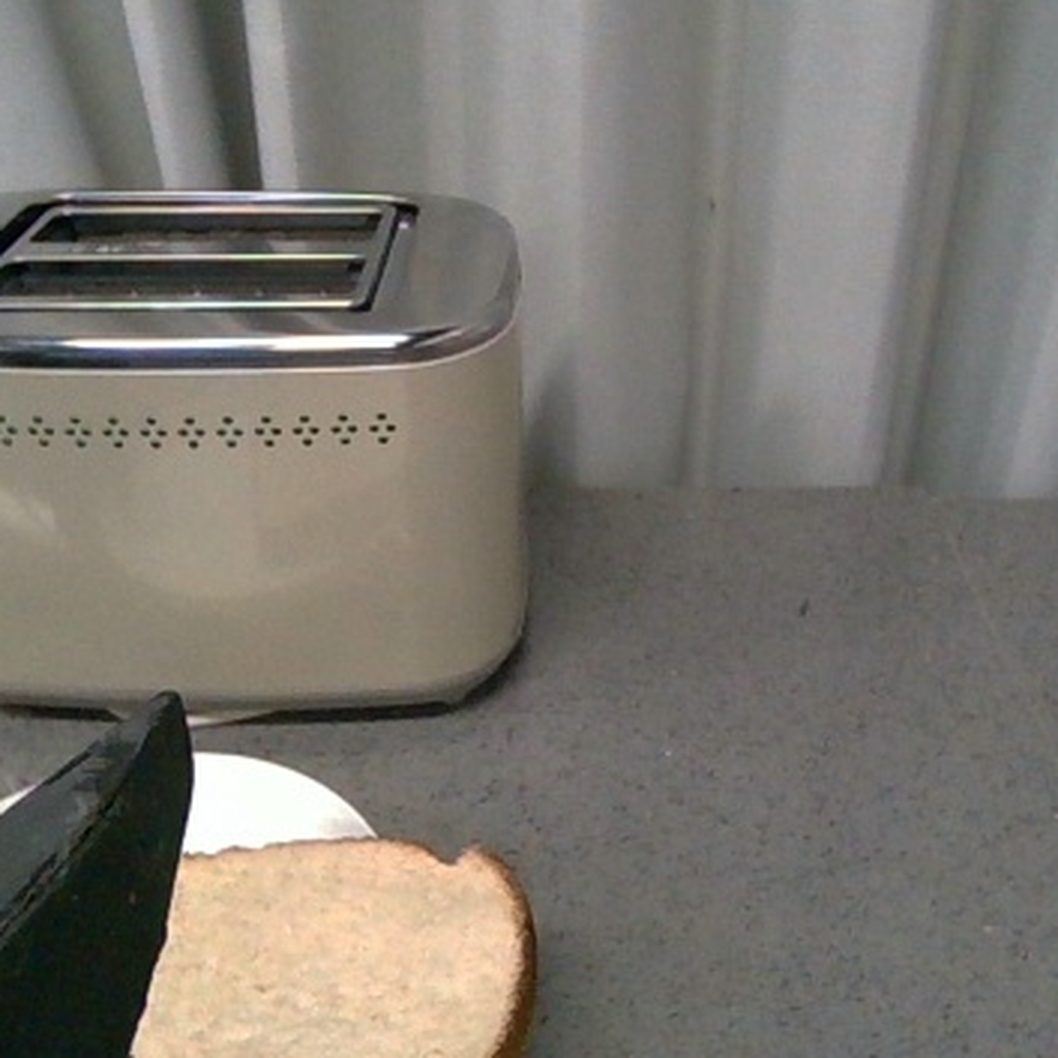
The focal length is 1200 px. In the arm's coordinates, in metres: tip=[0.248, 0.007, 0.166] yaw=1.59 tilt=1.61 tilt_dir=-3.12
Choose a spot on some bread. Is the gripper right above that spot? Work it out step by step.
Bread: pixel (319, 999)
Spot straight below the gripper: below the picture
Offset right in the picture: about -0.077 m
Offset up in the picture: about 0.137 m
Picture right, in the arm's axes = (cos(yaw), sin(yaw)) = (cos(1.59), sin(1.59)) = (-0.019, 1.000)
Picture up, in the arm's axes = (-sin(yaw), cos(yaw)) = (-1.000, -0.019)
Move = offset right * picture right + offset up * picture up = -0.077 * (-0.019, 1.000) + 0.137 * (-1.000, -0.019) = (-0.136, -0.080) m
Goal = tip + move = (0.248, 0.007) + (-0.136, -0.080) = (0.112, -0.073) m
Distance to move = sqrt((-0.136)^2 + (-0.080)^2) = 0.158 m
Lined up (within 0.02 m)? 0.158 >= 0.02, so no
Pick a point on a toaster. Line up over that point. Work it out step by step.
Toaster: pixel (184, 460)
Spot straight below the gripper: below the picture
Offset right in the picture: about -0.144 m
Offset up in the picture: about 0.296 m
Picture right, in the arm's axes = (cos(yaw), sin(yaw)) = (cos(1.59), sin(1.59)) = (-0.019, 1.000)
Picture up, in the arm's axes = (-sin(yaw), cos(yaw)) = (-1.000, -0.019)
Move = offset right * picture right + offset up * picture up = -0.144 * (-0.019, 1.000) + 0.296 * (-1.000, -0.019) = (-0.293, -0.150) m
Goal = tip + move = (0.248, 0.007) + (-0.293, -0.150) = (-0.045, -0.143) m
Distance to move = sqrt((-0.293)^2 + (-0.150)^2) = 0.329 m
Lined up already (within 0.02 m)? 0.329 >= 0.02, so no
